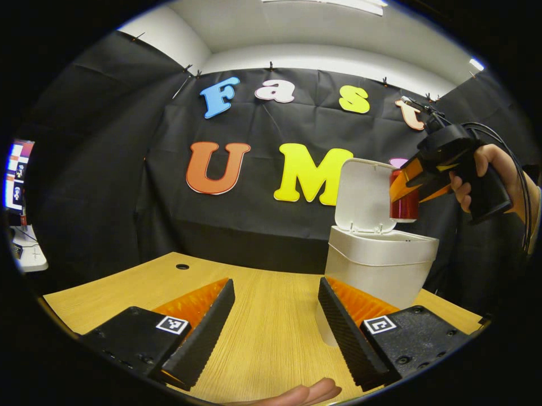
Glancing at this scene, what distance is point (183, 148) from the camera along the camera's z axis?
2.553ft

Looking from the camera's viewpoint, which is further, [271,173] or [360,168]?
[271,173]

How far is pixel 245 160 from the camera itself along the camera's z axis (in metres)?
0.780

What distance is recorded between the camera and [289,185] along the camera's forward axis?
0.769 meters

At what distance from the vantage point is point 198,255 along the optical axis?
0.735 metres

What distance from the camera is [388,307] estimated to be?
0.079 meters

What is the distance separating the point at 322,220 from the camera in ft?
2.487

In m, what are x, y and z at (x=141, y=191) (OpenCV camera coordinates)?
(-0.660, -0.072, 0.747)

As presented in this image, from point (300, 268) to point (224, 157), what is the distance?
0.656 metres

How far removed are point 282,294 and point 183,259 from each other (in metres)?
0.452

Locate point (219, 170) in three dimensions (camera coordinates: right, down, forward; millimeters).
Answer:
(-231, -164, 773)

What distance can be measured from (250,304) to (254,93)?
1.071 meters

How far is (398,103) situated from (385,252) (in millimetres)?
1189

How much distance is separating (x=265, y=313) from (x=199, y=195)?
0.597 m

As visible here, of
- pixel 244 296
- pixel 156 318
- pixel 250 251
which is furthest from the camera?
pixel 250 251

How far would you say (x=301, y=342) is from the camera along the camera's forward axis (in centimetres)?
27.2

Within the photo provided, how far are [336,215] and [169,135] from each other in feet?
2.944

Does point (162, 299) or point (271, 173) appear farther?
point (271, 173)

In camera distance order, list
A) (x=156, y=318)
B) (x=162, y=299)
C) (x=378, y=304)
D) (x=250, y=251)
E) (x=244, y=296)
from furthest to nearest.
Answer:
(x=250, y=251), (x=244, y=296), (x=162, y=299), (x=378, y=304), (x=156, y=318)

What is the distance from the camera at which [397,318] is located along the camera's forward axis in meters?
0.059

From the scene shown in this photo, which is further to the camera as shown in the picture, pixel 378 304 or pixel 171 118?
pixel 171 118

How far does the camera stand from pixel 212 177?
768mm

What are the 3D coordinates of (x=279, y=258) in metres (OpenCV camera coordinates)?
(0.033, 0.270, 0.739)
